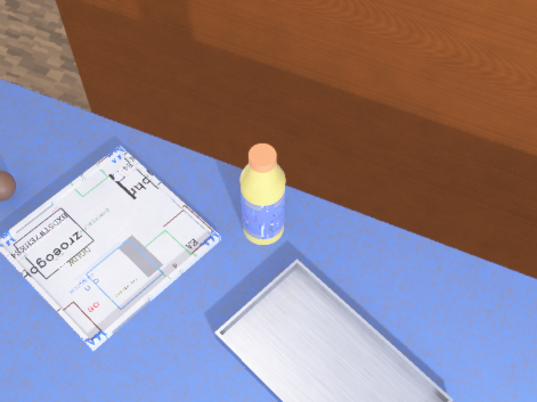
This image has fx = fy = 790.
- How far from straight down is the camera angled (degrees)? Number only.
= 30
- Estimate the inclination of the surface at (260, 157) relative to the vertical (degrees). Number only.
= 90
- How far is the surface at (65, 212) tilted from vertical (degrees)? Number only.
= 90
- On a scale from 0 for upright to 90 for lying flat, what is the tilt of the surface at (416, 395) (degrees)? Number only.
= 90
